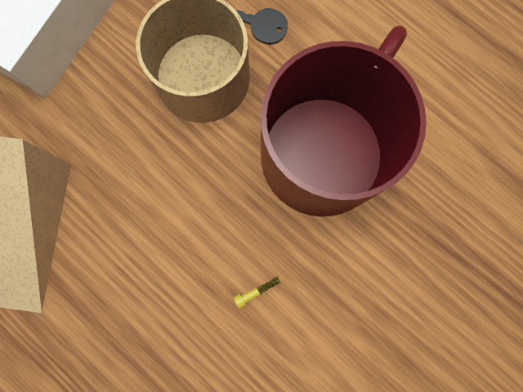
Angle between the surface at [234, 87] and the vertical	0 degrees
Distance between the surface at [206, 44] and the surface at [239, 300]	18.3 centimeters
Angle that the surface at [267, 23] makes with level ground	0 degrees
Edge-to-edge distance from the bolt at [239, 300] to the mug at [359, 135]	4.6 centimeters
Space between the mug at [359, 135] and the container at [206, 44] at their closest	2.6 centimeters
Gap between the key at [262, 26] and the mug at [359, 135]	4.7 centimeters
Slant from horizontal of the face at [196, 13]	90 degrees
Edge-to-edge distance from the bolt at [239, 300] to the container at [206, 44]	11.7 centimeters
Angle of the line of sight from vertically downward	9 degrees
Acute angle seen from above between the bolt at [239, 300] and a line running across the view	29 degrees
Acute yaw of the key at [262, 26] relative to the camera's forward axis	76 degrees
